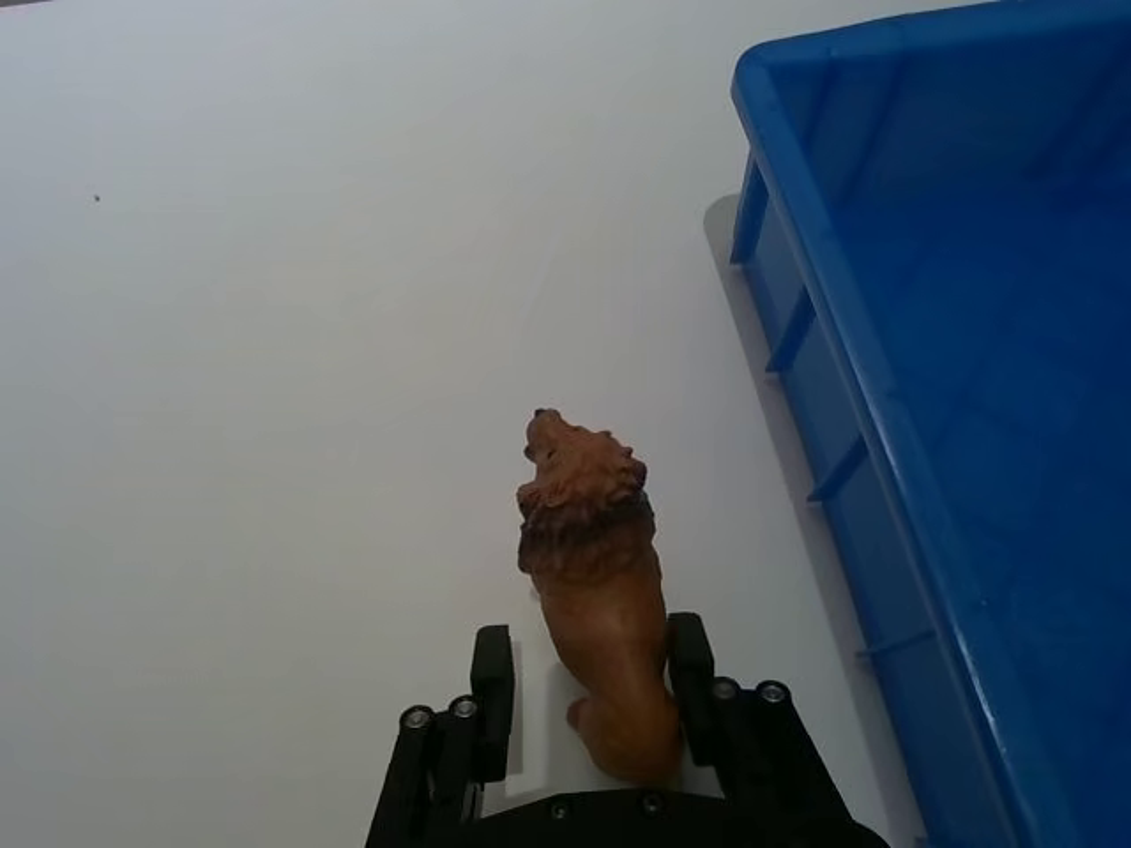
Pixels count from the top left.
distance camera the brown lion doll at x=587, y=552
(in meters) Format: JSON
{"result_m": 0.154}
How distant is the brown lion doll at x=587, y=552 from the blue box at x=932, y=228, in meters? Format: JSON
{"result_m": 0.181}
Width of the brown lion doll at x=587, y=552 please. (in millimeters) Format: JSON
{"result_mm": 27}
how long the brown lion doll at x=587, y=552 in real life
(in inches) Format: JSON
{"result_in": 3.2}
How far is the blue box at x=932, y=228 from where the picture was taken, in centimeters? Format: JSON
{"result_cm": 24.4}
